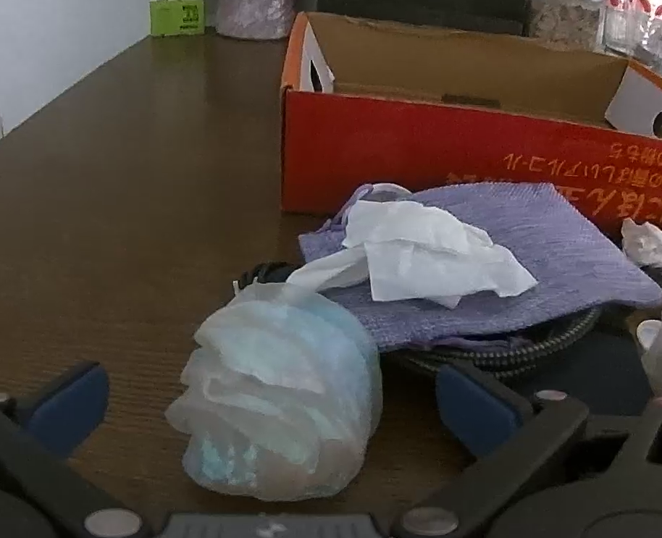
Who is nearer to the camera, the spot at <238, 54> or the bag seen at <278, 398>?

The bag seen at <278, 398>

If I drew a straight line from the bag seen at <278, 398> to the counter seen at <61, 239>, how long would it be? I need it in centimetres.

19.2 cm

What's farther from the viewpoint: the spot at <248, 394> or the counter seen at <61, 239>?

The counter seen at <61, 239>

